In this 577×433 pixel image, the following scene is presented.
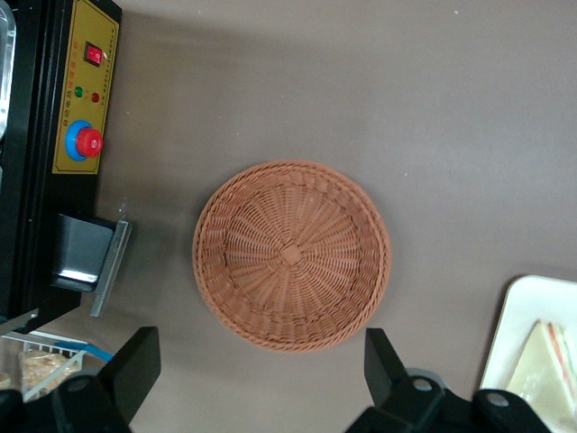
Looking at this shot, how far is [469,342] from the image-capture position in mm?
565

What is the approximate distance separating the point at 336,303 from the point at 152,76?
460 mm

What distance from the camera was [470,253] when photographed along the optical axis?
0.542 m

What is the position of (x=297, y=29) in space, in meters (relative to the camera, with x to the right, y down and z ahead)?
(0.010, -0.284, 0.514)

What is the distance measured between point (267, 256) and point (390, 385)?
45.1 cm

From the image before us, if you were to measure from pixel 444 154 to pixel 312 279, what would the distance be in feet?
0.908

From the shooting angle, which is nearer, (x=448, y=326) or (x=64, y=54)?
(x=64, y=54)

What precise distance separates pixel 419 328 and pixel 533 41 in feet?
1.491

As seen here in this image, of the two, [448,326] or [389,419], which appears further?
[448,326]

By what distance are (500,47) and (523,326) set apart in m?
0.423

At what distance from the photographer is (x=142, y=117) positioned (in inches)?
21.90

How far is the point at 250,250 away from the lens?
0.560 metres

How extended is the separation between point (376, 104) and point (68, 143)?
43.7cm

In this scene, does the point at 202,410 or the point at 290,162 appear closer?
the point at 290,162

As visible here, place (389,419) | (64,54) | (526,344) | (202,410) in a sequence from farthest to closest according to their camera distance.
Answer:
(202,410) → (526,344) → (64,54) → (389,419)

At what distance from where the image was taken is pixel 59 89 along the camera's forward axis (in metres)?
0.436

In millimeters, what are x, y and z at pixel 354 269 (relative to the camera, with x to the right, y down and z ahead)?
(99, 75, 546)

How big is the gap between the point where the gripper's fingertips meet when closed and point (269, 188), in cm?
39.1

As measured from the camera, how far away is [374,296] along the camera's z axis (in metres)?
0.506

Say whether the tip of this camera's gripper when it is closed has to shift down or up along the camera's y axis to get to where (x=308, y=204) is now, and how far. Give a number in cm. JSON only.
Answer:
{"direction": "up", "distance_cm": 7.8}

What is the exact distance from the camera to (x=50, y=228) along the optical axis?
1.600ft

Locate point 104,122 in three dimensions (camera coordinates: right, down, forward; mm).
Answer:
(-291, -154, 542)

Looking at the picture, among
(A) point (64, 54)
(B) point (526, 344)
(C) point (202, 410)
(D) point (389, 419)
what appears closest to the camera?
(D) point (389, 419)

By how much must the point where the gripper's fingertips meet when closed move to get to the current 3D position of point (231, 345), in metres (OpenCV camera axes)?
(-0.092, 0.162, 0.442)

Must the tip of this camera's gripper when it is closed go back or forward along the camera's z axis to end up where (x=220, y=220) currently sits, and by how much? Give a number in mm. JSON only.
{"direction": "forward", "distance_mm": 374}

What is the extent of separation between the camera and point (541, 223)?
0.524 m

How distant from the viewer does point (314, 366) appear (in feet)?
1.961
